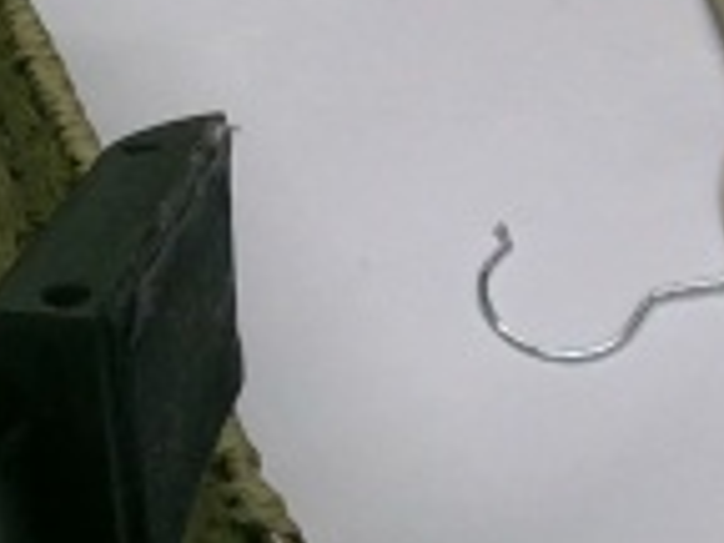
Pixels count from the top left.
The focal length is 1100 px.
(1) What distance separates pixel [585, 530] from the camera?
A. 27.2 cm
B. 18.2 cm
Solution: A
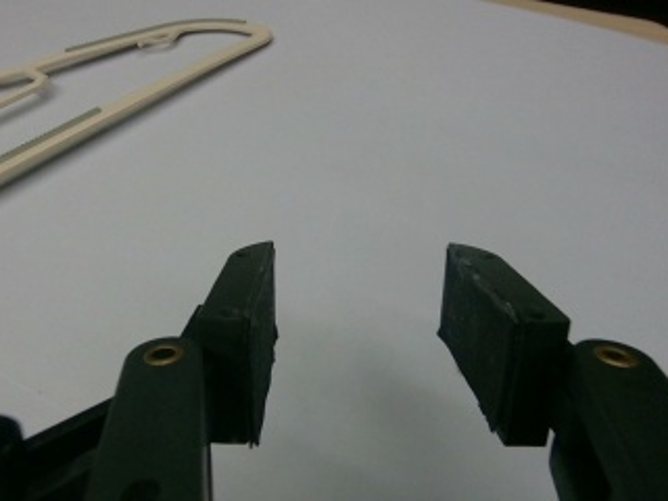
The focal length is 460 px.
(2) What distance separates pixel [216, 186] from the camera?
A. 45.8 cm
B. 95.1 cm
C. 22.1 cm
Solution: C
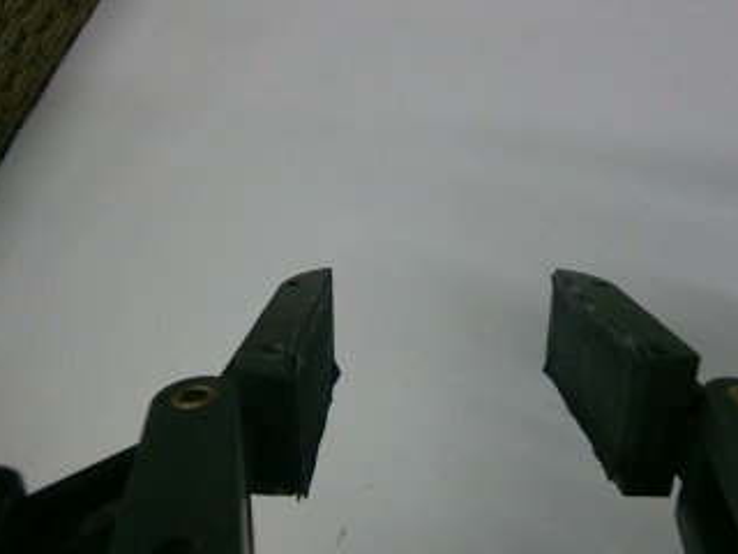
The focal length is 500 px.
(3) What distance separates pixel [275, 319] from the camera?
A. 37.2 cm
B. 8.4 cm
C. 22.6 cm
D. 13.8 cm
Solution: B
